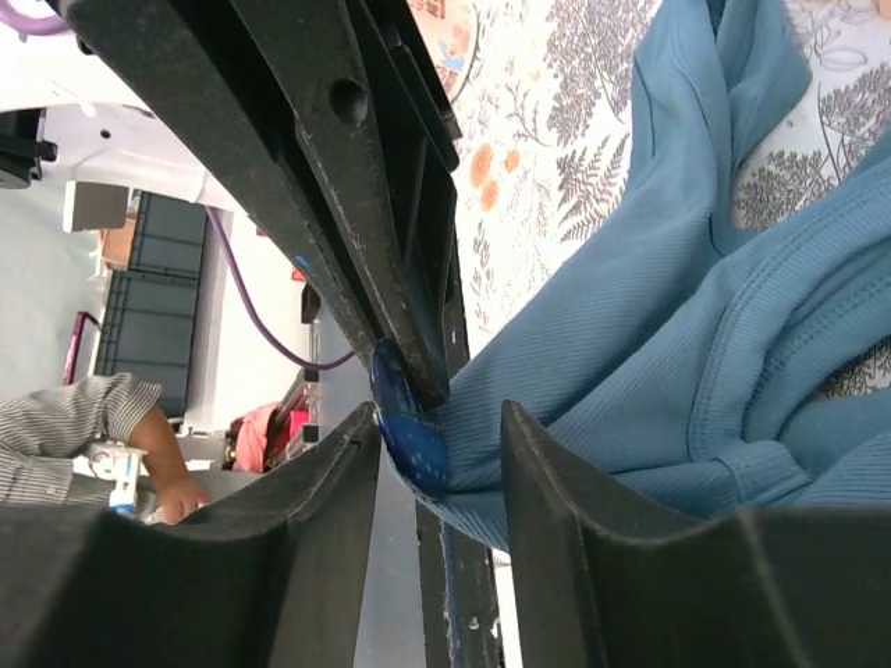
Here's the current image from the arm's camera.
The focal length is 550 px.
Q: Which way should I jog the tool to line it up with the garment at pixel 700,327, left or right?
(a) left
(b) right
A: (b)
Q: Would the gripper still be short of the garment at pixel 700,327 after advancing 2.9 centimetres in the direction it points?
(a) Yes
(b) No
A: (a)
